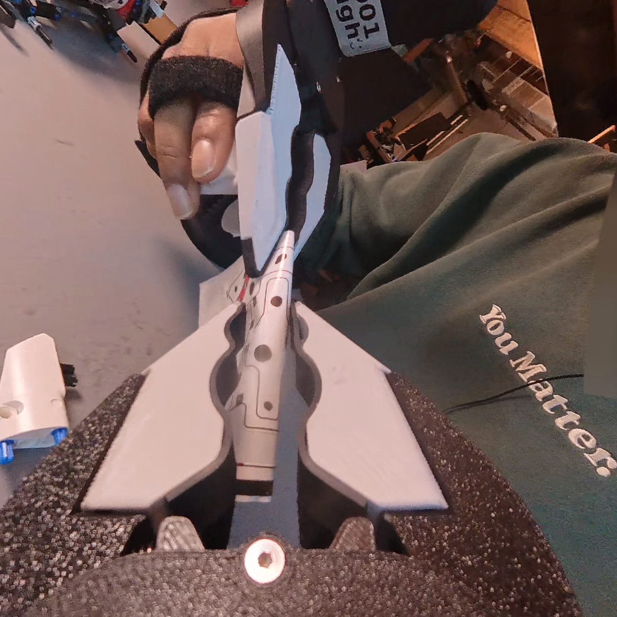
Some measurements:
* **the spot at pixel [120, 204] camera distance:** 26.0 centimeters
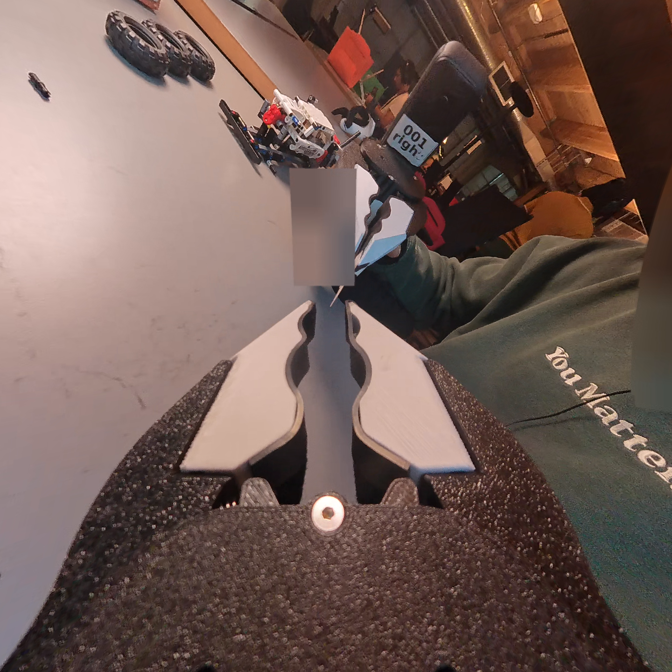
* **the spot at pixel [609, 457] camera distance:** 20.7 centimeters
